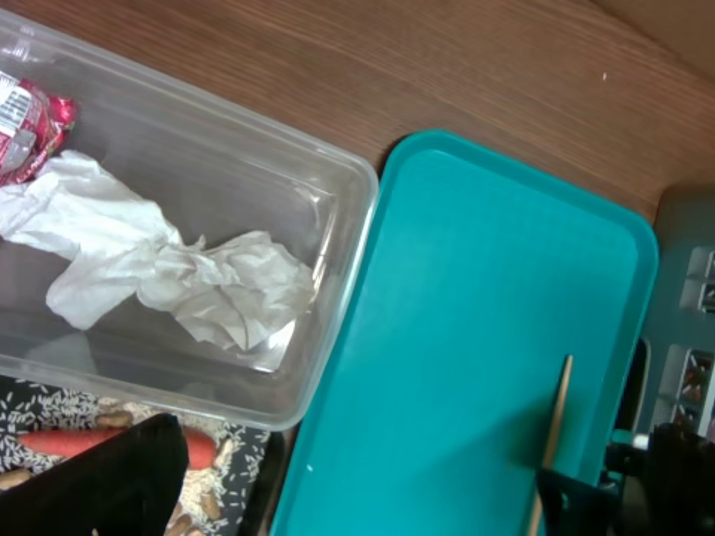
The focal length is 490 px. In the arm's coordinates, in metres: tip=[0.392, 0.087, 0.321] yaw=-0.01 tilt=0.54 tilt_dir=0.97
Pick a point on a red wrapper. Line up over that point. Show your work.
Red wrapper: at (0, 142)
Going straight down, the gripper lands at: (295, 308)
Error right in the picture ≈ -0.179 m
Error up in the picture ≈ 0.107 m
Picture right, in the arm's axes = (cos(yaw), sin(yaw)) = (cos(-0.01), sin(-0.01)) = (1.000, -0.010)
Picture up, in the arm's axes = (-sin(yaw), cos(yaw)) = (0.010, 1.000)
Move = error right × picture right + error up × picture up = -0.179 × (1.000, -0.010) + 0.107 × (0.010, 1.000) = (-0.178, 0.109) m
Target = tip + move = (0.392, 0.087) + (-0.178, 0.109) = (0.214, 0.196) m
Distance to move = √((-0.178)² + 0.109²) = 0.209 m
Lined up before the move (within 0.02 m)? 0.209 ≥ 0.02, so no
